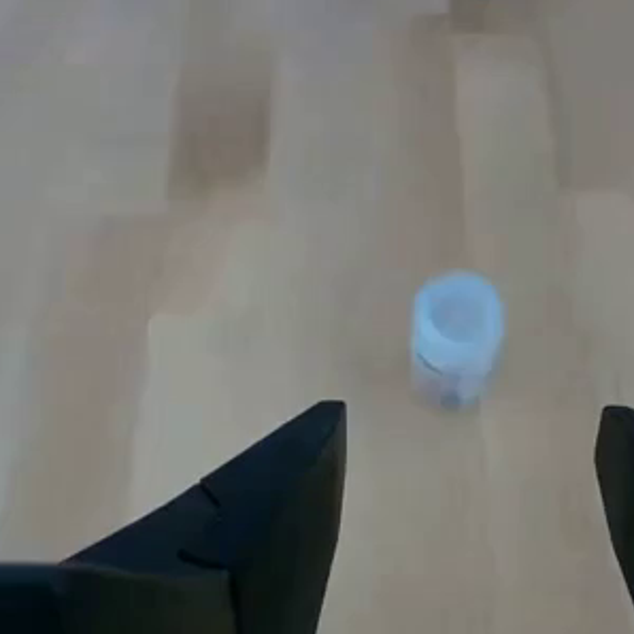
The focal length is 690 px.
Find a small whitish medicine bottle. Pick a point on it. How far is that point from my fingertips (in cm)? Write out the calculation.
Where the fingertips would meet: at (476, 438), depth ≈ 11.0 cm
Small whitish medicine bottle: at (460, 311), depth ≈ 24.0 cm
Forward = object depth - fingertip depth = 24.0 - 11.0 = 13.0 cm
Right of the fingertips ≈ 0.7 cm
Down from the fingertips ≈ -2.1 cm
Distance = √(forward² + right² + down²) = √(13.0² + 0.7² + (-2.1)²) = 13.2 cm
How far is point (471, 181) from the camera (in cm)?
33.1
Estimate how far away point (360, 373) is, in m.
0.292
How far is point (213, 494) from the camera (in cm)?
7.3
